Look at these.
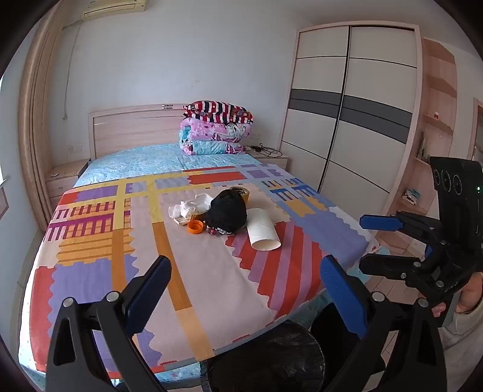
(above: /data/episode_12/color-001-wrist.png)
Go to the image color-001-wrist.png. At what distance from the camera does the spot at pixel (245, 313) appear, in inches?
about 9.0 inches

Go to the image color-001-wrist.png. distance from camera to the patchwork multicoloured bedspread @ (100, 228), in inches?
about 11.5 inches

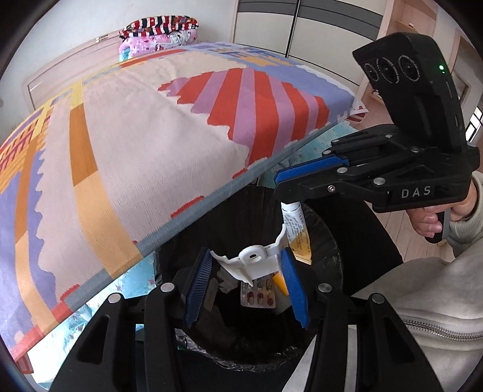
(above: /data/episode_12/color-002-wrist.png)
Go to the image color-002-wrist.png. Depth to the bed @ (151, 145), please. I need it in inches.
about 4.9 inches

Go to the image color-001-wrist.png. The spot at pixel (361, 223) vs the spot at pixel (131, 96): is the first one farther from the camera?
nope

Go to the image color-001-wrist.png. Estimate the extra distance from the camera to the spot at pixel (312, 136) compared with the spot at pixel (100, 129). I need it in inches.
about 27.2 inches

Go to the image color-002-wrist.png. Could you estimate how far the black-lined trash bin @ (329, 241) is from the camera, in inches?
about 9.6 inches

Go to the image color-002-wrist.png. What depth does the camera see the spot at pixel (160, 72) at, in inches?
about 8.8 inches

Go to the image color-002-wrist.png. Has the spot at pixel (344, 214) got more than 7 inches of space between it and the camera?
yep

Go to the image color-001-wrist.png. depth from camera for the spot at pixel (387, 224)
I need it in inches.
about 7.2 inches

